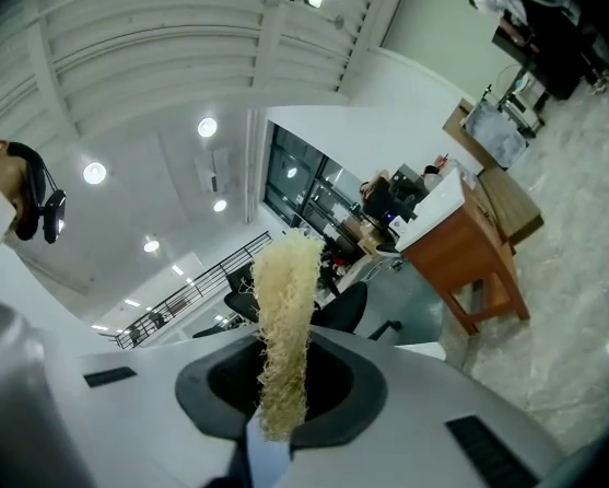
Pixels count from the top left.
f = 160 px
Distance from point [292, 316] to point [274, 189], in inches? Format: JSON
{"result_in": 229.0}

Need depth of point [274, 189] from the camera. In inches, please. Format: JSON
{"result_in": 215.9}

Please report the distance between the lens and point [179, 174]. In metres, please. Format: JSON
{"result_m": 3.559}

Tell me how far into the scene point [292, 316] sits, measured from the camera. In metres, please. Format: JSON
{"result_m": 0.081}

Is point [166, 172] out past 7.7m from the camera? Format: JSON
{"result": false}

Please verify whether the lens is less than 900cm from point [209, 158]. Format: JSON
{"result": true}

